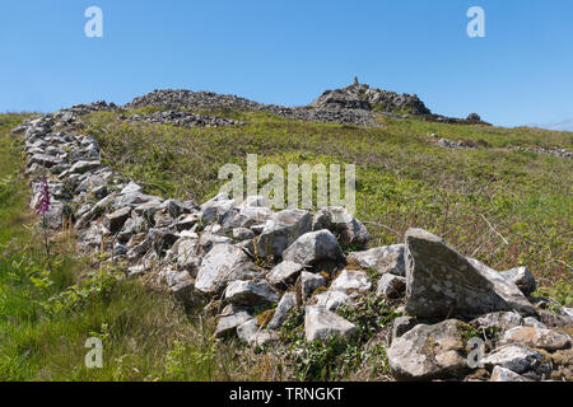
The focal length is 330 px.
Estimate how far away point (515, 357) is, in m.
2.070
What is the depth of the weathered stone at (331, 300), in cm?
309.0
